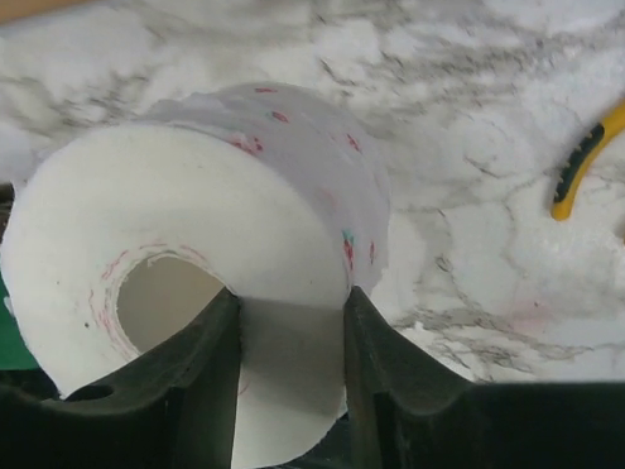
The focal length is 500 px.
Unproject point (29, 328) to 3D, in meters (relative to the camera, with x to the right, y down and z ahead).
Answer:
(-0.086, 0.028, 0.150)

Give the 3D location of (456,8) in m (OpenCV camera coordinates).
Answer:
(0.087, -0.137, 0.296)

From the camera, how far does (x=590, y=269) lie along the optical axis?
32.0cm

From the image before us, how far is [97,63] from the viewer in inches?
14.35

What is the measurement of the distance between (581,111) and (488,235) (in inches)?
3.69

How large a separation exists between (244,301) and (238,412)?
38mm

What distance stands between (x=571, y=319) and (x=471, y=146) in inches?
5.35

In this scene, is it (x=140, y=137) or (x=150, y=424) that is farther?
(x=140, y=137)

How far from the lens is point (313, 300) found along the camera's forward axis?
0.131 meters

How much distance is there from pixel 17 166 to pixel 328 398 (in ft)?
1.248

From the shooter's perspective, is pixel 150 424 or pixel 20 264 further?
pixel 20 264

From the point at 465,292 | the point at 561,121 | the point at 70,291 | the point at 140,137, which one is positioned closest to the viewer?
the point at 140,137

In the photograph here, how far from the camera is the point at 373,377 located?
0.280ft

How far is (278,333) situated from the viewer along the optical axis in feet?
0.447

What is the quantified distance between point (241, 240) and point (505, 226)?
0.245 m

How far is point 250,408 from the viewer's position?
147 mm

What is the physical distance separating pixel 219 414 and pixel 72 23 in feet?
1.161

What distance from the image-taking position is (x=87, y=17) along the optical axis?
35.6cm

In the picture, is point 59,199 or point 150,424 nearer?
point 150,424

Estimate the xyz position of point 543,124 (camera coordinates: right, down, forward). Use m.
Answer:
(0.142, -0.068, 0.302)

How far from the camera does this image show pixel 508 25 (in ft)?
0.958

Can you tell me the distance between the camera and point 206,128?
123 millimetres

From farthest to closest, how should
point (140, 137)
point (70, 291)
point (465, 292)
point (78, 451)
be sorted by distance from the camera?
point (465, 292)
point (70, 291)
point (140, 137)
point (78, 451)
